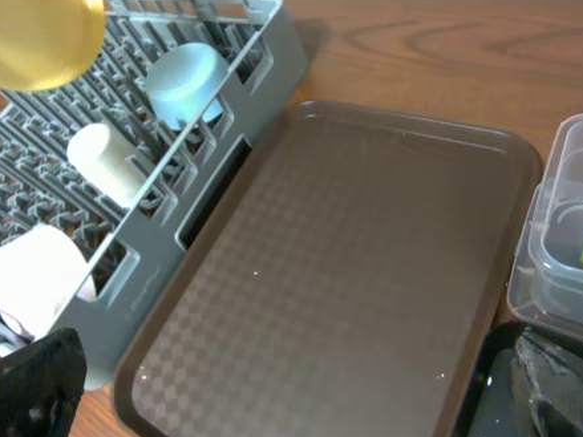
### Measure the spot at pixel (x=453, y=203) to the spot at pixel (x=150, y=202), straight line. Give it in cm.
29.8 cm.

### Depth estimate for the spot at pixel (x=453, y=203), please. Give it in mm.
417 mm.

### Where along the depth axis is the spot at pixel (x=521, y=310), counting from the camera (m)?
0.347 m.

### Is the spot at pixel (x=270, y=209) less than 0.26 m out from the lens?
No.

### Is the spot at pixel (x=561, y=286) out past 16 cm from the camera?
Yes.

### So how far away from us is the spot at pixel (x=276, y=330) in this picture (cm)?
40.7 cm.

